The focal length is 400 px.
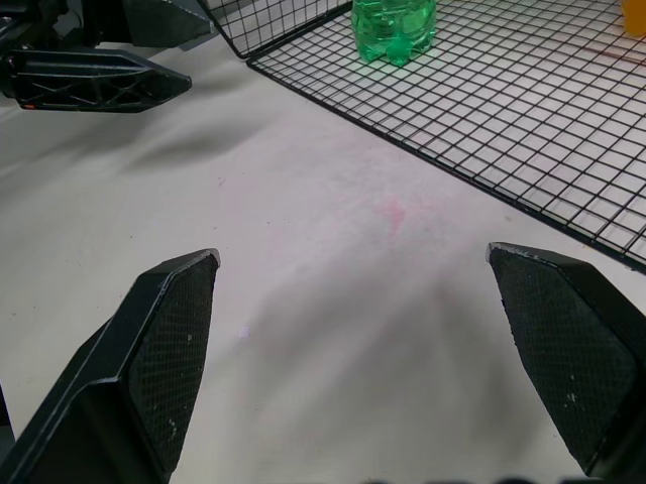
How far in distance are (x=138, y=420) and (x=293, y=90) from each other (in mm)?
269

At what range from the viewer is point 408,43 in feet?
0.92

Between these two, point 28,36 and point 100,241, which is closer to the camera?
point 28,36

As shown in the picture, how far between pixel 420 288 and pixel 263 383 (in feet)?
0.24

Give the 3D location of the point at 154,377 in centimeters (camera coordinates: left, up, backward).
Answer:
(2.6, -2.2, -6.4)

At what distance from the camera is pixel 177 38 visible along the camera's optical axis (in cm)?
23.6

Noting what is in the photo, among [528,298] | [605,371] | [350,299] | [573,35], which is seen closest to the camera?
[605,371]

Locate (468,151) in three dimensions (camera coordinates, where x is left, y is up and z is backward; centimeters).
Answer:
(-8.4, 4.9, -22.1)

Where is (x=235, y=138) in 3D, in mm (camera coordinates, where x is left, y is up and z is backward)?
(54, 67, -264)

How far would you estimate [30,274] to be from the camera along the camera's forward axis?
0.21 metres

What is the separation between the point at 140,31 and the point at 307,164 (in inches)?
4.87

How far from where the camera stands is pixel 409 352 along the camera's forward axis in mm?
151

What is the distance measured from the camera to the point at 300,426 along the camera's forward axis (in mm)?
141

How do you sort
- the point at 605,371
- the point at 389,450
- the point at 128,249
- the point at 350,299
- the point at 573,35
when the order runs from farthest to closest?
the point at 573,35
the point at 128,249
the point at 350,299
the point at 389,450
the point at 605,371

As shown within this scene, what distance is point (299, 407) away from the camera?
0.475 ft

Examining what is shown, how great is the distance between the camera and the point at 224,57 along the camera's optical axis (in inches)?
13.41

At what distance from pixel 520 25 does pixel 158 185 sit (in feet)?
0.94

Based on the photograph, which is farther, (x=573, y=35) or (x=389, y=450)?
(x=573, y=35)

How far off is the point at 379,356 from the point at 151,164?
0.632 feet

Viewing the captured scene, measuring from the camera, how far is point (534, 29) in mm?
293

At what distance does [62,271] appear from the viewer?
0.21 metres

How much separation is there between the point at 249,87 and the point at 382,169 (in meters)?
0.14

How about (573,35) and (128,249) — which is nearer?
(128,249)
